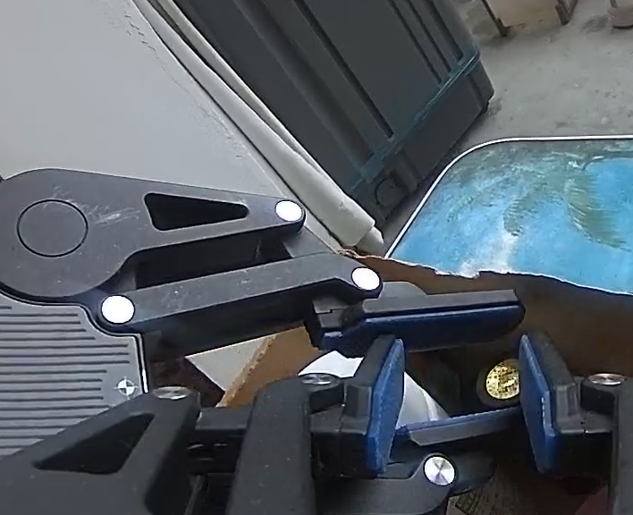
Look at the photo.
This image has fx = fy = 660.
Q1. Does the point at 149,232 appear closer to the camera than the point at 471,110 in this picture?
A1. Yes

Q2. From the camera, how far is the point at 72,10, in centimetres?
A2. About 76.6 cm

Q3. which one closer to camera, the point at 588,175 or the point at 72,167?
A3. The point at 588,175

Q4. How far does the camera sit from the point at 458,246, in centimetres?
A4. About 37.4 cm

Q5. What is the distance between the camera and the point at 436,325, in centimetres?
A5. About 15.9 cm

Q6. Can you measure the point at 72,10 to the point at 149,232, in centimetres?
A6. About 73.6 cm

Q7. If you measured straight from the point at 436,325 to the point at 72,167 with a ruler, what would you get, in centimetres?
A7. About 74.7 cm

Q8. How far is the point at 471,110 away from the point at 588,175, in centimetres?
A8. About 95.8 cm

